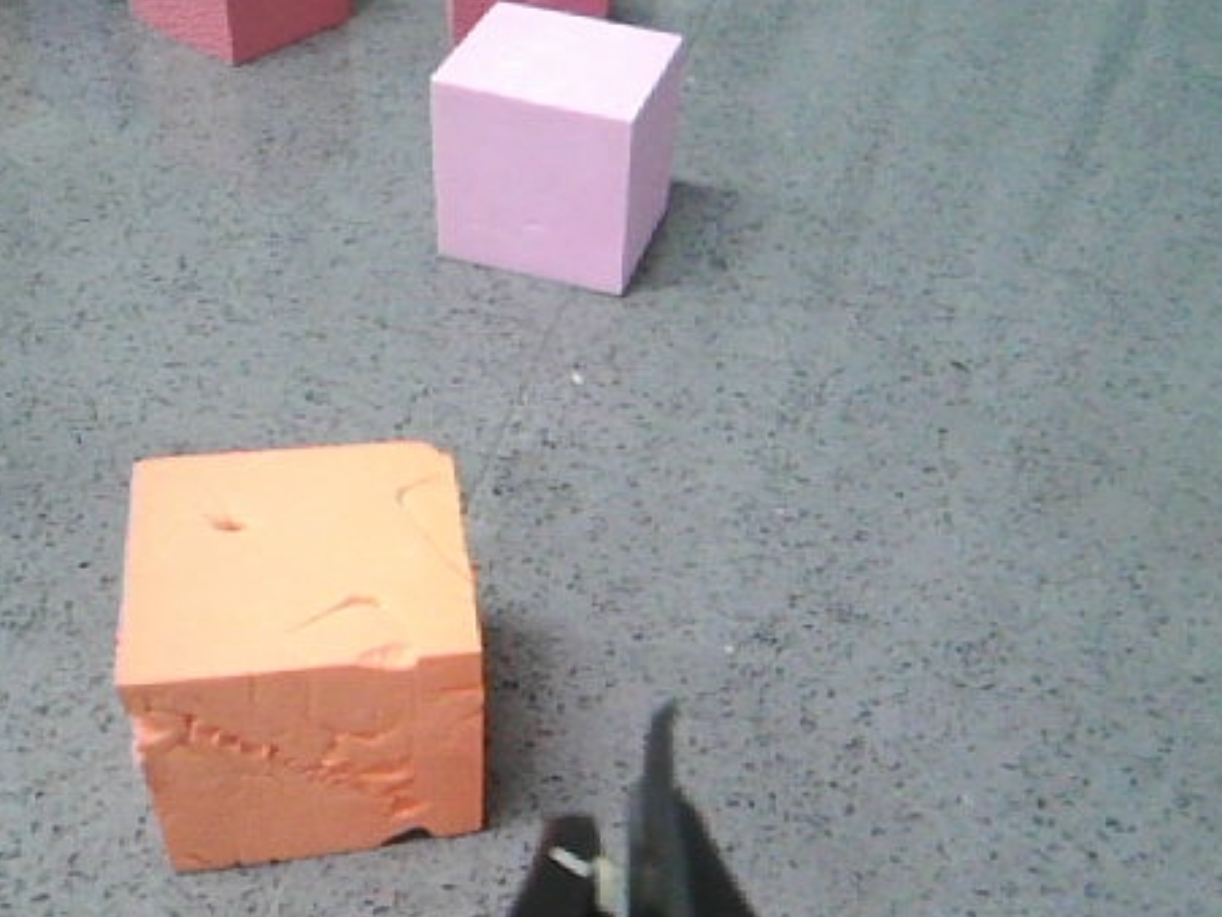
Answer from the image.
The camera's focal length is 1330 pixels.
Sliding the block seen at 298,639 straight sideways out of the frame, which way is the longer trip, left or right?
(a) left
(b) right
(b)
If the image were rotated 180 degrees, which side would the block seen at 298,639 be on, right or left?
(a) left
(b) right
(b)
